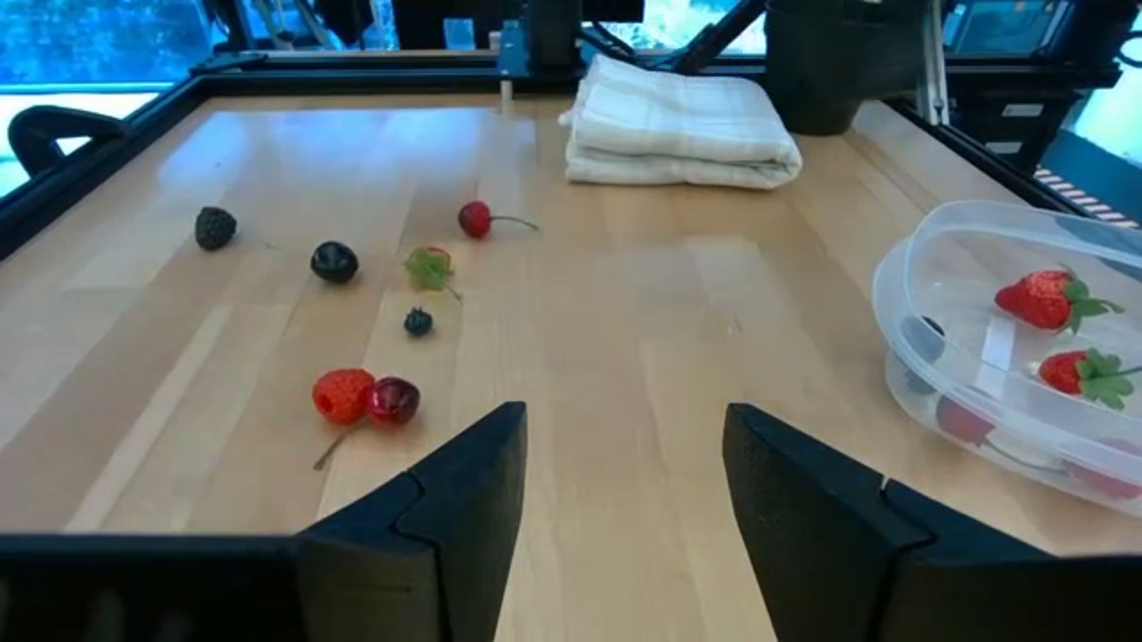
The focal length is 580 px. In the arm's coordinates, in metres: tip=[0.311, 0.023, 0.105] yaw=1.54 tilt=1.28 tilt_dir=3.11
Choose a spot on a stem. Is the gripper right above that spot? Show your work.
Stem: pixel (327, 455)
Spot straight below the gripper: below the picture
Gap right in the picture ≈ -0.115 m
Gap up in the picture ≈ 0.086 m
Picture right, in the arm's axes = (cos(yaw), sin(yaw)) = (cos(1.54), sin(1.54)) = (0.031, 1.000)
Picture up, in the arm's axes = (-sin(yaw), cos(yaw)) = (-1.000, 0.031)
Move = gap right * picture right + gap up * picture up = -0.115 * (0.031, 1.000) + 0.086 * (-1.000, 0.031) = (-0.090, -0.112) m
New position = tip + move = (0.311, 0.023) + (-0.090, -0.112) = (0.221, -0.089) m
Length of the move = sqrt((-0.090)^2 + (-0.112)^2) = 0.144 m
Lined up (within 0.02 m)? 0.144 >= 0.02, so no
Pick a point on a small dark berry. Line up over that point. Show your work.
Small dark berry: pixel (418, 320)
Spot straight below the gripper: below the picture
Gap right in the picture ≈ -0.092 m
Gap up in the picture ≈ 0.166 m
Picture right, in the arm's axes = (cos(yaw), sin(yaw)) = (cos(1.54), sin(1.54)) = (0.031, 1.000)
Picture up, in the arm's axes = (-sin(yaw), cos(yaw)) = (-1.000, 0.031)
Move = gap right * picture right + gap up * picture up = -0.092 * (0.031, 1.000) + 0.166 * (-1.000, 0.031) = (-0.169, -0.087) m
New position = tip + move = (0.311, 0.023) + (-0.169, -0.087) = (0.142, -0.064) m
Length of the move = sqrt((-0.169)^2 + (-0.087)^2) = 0.190 m
Lined up already (within 0.02 m)? 0.190 >= 0.02, so no
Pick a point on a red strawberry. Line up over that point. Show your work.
Red strawberry: pixel (1048, 300)
Spot straight below the gripper: below the picture
Gap right in the picture ≈ 0.238 m
Gap up in the picture ≈ 0.173 m
Picture right, in the arm's axes = (cos(yaw), sin(yaw)) = (cos(1.54), sin(1.54)) = (0.031, 1.000)
Picture up, in the arm's axes = (-sin(yaw), cos(yaw)) = (-1.000, 0.031)
Move = gap right * picture right + gap up * picture up = 0.238 * (0.031, 1.000) + 0.173 * (-1.000, 0.031) = (-0.166, 0.243) m
New position = tip + move = (0.311, 0.023) + (-0.166, 0.243) = (0.145, 0.266) m
Length of the move = sqrt((-0.166)^2 + 0.243^2) = 0.294 m
Lined up already (within 0.02 m)? 0.294 >= 0.02, so no
